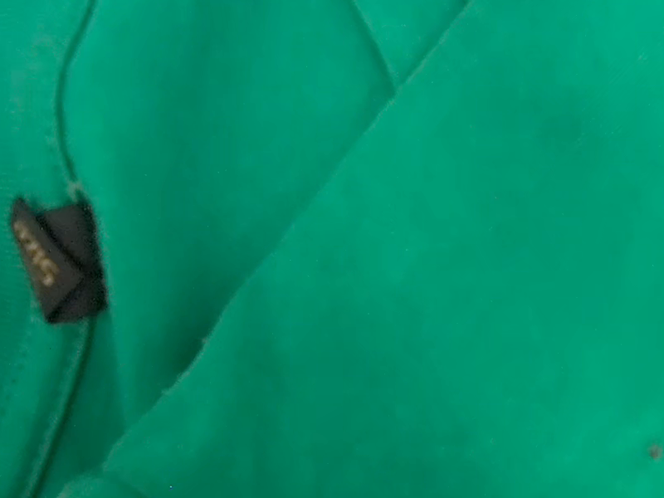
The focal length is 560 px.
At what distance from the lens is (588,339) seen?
0.298 ft

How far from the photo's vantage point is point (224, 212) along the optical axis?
4.13 inches

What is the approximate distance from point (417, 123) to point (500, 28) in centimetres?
2.1

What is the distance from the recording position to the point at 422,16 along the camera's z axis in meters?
0.102

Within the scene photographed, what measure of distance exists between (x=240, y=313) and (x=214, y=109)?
0.113 feet

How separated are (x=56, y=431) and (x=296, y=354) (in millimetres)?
44

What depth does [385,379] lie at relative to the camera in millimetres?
95

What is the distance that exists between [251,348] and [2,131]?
55mm

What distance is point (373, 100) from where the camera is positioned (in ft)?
0.338

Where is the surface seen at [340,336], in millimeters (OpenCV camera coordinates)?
(2, 15, 97)

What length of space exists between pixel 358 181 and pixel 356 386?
0.111ft

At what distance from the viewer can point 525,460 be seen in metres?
0.090

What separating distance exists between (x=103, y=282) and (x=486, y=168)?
69 millimetres

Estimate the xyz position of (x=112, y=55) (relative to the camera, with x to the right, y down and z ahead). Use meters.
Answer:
(-0.036, -0.030, 0.108)

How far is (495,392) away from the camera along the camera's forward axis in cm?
9.2

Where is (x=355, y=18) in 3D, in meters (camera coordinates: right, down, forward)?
(0.005, -0.038, 0.106)

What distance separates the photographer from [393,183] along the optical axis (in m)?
0.099

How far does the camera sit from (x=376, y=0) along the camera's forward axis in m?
0.104
